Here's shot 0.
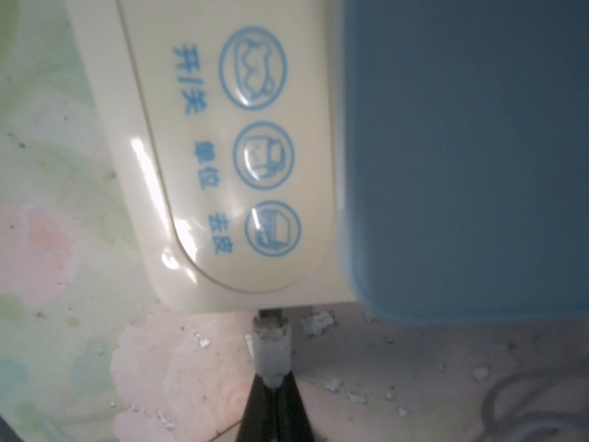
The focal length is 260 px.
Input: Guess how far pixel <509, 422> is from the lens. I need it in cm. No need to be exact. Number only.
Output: 11
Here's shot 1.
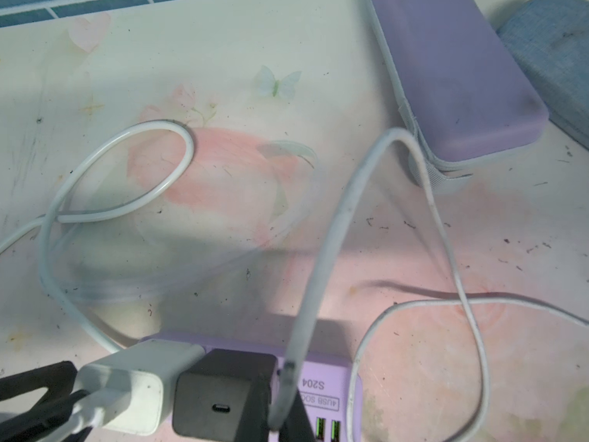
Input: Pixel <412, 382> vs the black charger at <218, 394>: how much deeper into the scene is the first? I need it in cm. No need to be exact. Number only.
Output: 7
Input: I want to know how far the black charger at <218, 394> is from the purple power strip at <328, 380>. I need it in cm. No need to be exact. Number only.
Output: 8
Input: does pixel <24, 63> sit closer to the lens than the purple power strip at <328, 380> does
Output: nope
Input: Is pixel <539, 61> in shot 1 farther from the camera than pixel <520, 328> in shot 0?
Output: yep
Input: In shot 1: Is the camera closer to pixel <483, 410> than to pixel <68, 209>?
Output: yep
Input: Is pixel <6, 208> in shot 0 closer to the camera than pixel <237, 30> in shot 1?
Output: yep
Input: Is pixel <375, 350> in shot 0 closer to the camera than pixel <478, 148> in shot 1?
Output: yep
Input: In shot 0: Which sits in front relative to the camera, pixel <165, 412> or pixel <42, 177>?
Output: pixel <42, 177>
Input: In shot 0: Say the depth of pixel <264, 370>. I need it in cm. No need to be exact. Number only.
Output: 8
